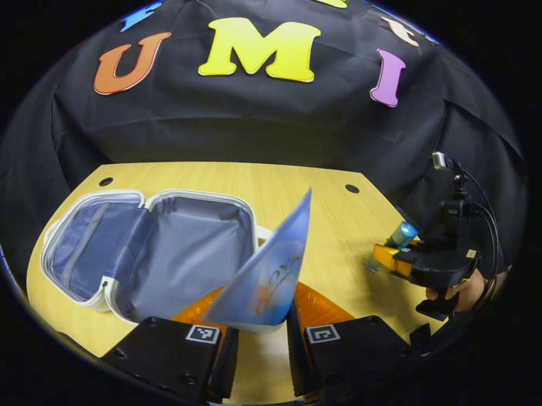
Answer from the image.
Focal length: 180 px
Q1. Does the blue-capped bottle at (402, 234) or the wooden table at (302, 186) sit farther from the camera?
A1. the wooden table

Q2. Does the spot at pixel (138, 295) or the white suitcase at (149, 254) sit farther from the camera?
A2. the white suitcase at (149, 254)

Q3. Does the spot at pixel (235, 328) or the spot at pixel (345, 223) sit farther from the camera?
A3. the spot at pixel (345, 223)

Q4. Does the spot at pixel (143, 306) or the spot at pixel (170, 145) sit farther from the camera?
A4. the spot at pixel (170, 145)

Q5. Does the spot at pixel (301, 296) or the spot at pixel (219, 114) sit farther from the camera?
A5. the spot at pixel (219, 114)

